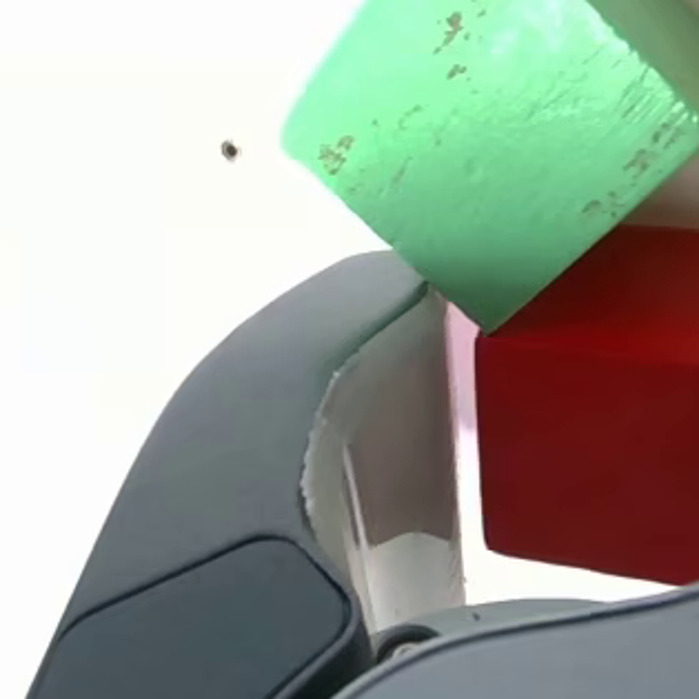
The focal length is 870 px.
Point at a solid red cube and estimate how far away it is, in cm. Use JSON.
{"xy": [633, 382], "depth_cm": 10.7}
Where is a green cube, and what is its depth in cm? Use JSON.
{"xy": [520, 80], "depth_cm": 9.3}
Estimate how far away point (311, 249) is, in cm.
16.6
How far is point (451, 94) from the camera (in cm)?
9.5
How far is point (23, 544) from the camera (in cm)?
25.1
